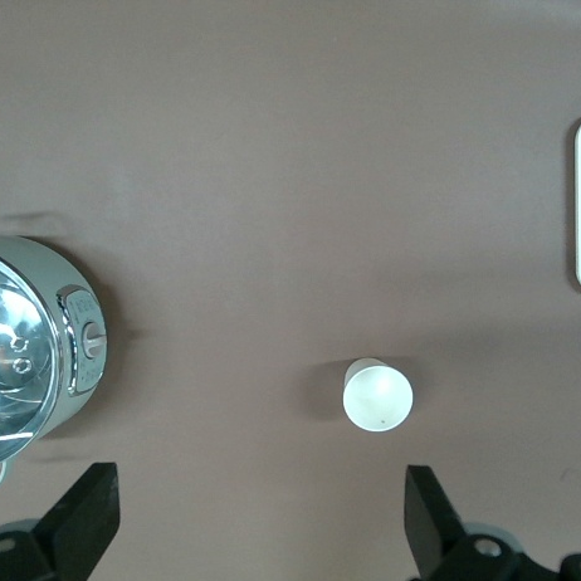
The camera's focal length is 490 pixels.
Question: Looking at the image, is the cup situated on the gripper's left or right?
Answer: right

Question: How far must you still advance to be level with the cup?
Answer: around 37.8cm

